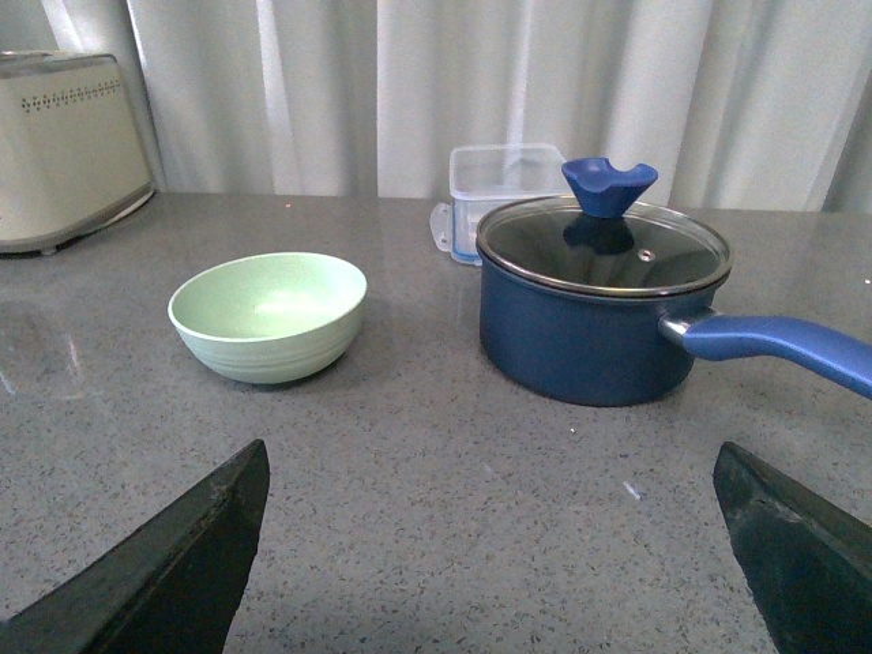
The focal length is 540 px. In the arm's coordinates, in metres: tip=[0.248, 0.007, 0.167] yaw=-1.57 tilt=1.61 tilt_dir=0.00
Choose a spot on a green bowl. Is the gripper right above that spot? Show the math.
Green bowl: pixel (269, 318)
Where the gripper would land: below the picture
Gap right in the picture ≈ -0.146 m
Gap up in the picture ≈ 0.312 m
Picture right, in the arm's axes = (cos(yaw), sin(yaw)) = (cos(-1.57), sin(-1.57)) = (0.001, -1.000)
Picture up, in the arm's axes = (-sin(yaw), cos(yaw)) = (1.000, 0.001)
Move = gap right * picture right + gap up * picture up = -0.146 * (0.001, -1.000) + 0.312 * (1.000, 0.001) = (0.312, 0.146) m
Target = tip + move = (0.248, 0.007) + (0.312, 0.146) = (0.560, 0.153) m
Distance to move = sqrt(0.312^2 + 0.146^2) = 0.344 m
Lined up (within 0.02 m)? 0.344 >= 0.02, so no
